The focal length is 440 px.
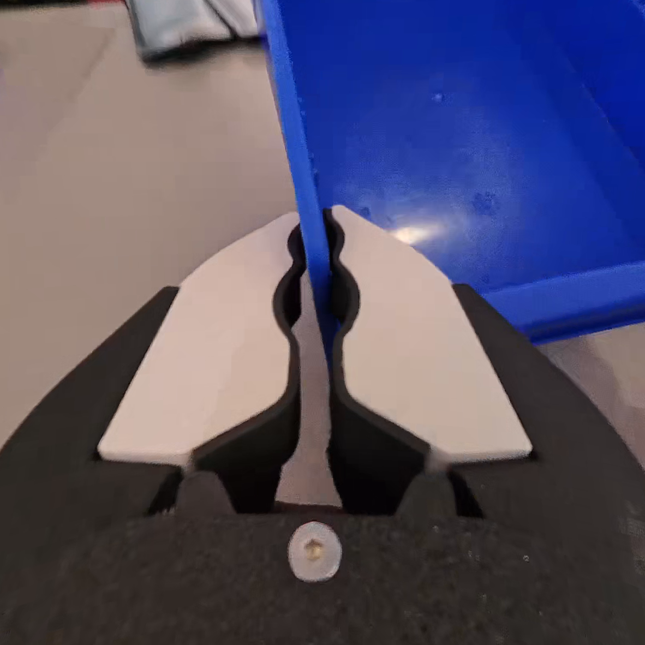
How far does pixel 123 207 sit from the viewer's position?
342 millimetres

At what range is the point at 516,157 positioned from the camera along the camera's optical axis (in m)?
0.224

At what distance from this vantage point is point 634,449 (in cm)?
24.0

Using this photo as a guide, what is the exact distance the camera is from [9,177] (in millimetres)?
368

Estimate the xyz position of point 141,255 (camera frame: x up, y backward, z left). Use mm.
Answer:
(54, -319, 133)

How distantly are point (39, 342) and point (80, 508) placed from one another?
0.895 feet

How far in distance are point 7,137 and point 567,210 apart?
0.484 m

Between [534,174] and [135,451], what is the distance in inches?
9.04

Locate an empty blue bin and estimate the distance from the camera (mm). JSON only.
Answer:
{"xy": [449, 40], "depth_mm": 245}

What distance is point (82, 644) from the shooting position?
0.160 feet

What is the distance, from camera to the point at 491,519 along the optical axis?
61 millimetres

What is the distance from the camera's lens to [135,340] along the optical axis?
3.26 inches

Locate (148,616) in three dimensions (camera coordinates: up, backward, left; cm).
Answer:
(-2.8, -5.0, 1.7)

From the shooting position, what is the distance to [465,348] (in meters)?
0.082
